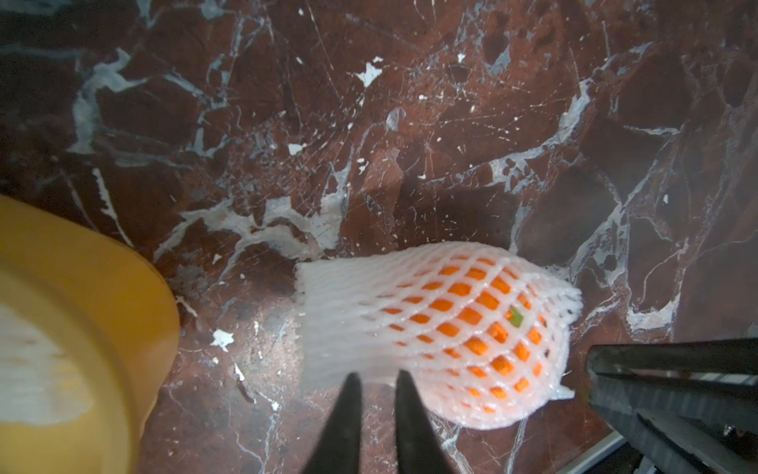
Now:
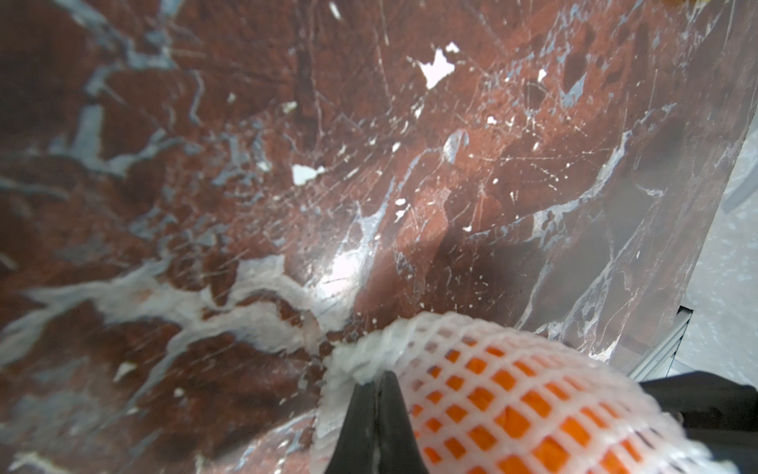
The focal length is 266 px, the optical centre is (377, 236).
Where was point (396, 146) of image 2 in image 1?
[350, 125]
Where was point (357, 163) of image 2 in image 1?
[326, 139]
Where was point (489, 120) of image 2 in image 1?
[420, 97]
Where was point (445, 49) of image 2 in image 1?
[373, 61]
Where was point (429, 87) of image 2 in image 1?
[366, 86]
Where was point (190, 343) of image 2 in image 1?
[245, 247]
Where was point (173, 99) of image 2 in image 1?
[229, 120]
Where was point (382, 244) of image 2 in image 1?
[353, 189]
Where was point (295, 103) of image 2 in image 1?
[285, 111]
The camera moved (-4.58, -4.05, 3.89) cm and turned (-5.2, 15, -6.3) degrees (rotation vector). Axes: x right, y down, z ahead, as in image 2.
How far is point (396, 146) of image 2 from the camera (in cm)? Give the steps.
In image 1: (350, 125)
Lens distortion: small
Corrected for the turn = (350, 125) rotated by (5.2, -15, 6.3) degrees = (289, 81)
Shift in x = 289 - 396 = -107 px
Pixels from centre = 289 - 377 = -88 px
Depth = (focal length * move right - pixels from centre * move ahead) / shift = (266 * (-4.58) - (-88) * 3.89) / (-107) = (-1218.28 - (-342.32)) / (-107) = -875.96 / (-107) = 8.2 cm
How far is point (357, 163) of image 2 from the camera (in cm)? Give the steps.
In image 1: (326, 139)
Lens distortion: small
Corrected for the turn = (326, 139) rotated by (5.2, -15, 6.3) degrees = (259, 91)
Shift in x = 259 - 357 = -98 px
Pixels from centre = 259 - 377 = -118 px
Depth = (focal length * move right - pixels from centre * move ahead) / shift = (266 * (-4.58) - (-118) * 3.89) / (-98) = (-1218.28 - (-459.02)) / (-98) = -759.26 / (-98) = 7.7 cm
